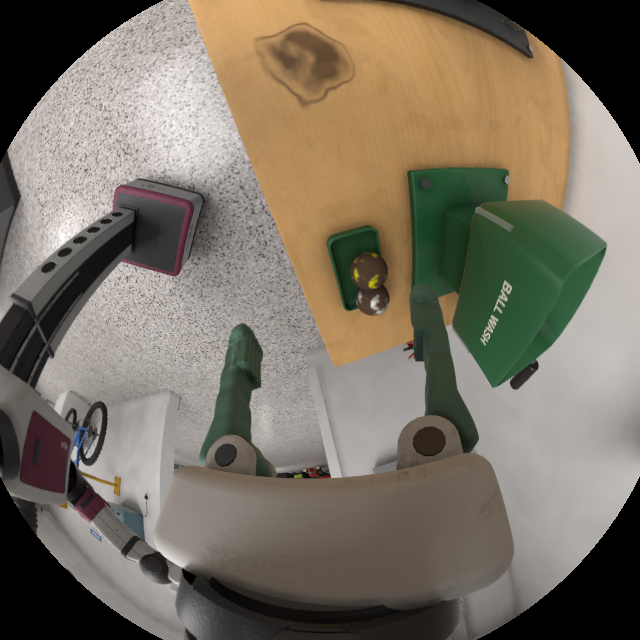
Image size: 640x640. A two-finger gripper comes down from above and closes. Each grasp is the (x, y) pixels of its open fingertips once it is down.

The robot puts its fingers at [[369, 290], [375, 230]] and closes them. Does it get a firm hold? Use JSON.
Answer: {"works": true}

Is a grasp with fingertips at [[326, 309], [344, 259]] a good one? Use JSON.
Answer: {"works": false, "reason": "slips"}

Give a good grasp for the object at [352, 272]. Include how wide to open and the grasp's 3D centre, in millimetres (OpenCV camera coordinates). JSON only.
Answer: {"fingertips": [[341, 279], [385, 248]], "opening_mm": 63, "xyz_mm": [50, -64, 235]}

